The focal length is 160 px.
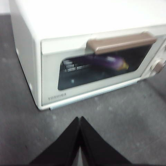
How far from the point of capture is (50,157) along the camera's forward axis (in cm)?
7.1

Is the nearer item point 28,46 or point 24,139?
point 28,46

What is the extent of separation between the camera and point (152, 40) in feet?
0.94

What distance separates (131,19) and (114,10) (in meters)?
0.04

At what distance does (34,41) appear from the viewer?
8.59 inches

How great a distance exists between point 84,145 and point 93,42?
7.21 inches

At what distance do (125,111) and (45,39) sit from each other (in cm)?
28.9

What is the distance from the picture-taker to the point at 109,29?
25.4 cm

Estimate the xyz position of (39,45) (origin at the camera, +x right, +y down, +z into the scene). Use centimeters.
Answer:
(-5.9, -5.1, 21.6)

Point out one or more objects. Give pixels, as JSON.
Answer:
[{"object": "eggplant", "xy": [108, 61]}]

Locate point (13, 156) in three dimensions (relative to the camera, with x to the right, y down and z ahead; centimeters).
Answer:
(-12.8, 13.6, 29.1)

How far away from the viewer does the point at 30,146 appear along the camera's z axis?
308mm

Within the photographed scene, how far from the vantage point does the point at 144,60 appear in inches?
15.55

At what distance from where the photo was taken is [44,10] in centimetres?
25.4

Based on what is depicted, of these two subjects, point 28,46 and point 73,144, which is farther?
point 28,46

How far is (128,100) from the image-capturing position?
44.0 cm

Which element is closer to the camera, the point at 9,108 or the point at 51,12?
the point at 51,12

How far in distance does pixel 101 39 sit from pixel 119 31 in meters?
0.04
